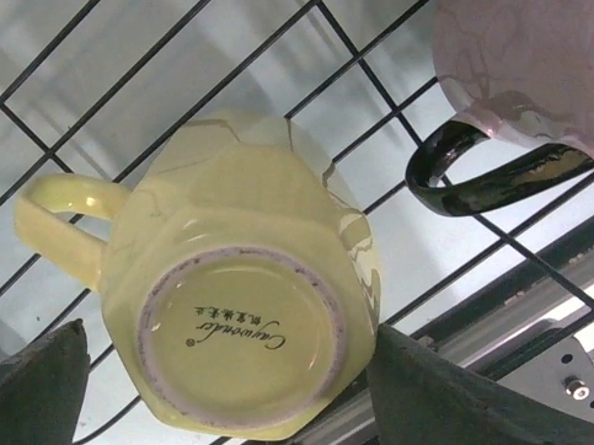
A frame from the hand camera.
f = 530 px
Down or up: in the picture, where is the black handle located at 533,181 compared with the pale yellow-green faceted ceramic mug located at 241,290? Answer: up
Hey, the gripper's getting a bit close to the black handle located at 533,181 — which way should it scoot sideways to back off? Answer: left
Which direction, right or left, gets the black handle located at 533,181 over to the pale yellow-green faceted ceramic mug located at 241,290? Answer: left
